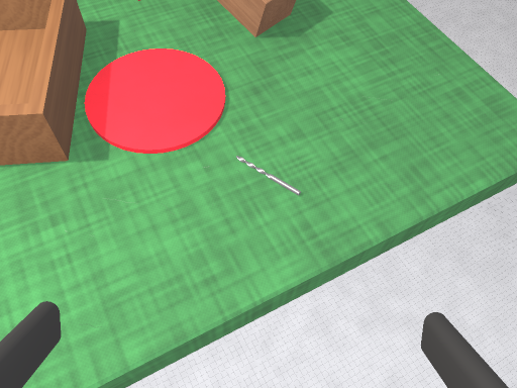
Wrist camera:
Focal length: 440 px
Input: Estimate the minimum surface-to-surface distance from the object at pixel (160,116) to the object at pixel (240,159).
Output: approx. 1 inch
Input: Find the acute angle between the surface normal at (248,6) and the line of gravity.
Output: approx. 90°
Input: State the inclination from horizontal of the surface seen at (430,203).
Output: approx. 0°
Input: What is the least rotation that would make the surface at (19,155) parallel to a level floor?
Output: approx. 90°
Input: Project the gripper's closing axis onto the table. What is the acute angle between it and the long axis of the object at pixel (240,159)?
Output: approx. 34°
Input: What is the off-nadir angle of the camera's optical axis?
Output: approx. 32°
